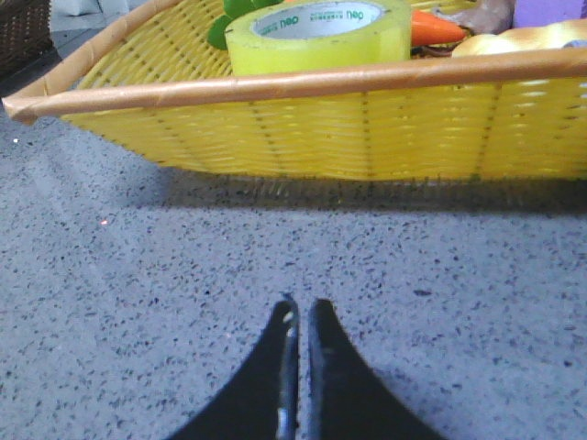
The depth at the point at [359, 105] is 167 millimetres.
The point at [322, 150] is at a depth of 201 millimetres.
The point at [39, 183] sits deeper in the scene than the point at [454, 384], by 135 millimetres.
The real-world distance between the point at [454, 384] and the point at [366, 257] is approximately 62 millimetres.
The camera is separated from the point at [366, 257] by 189 millimetres.
The distance from the camera to the point at [334, 410] comes out to 68 millimetres.
The point at [521, 71] appears at a camera distance of 142 millimetres.
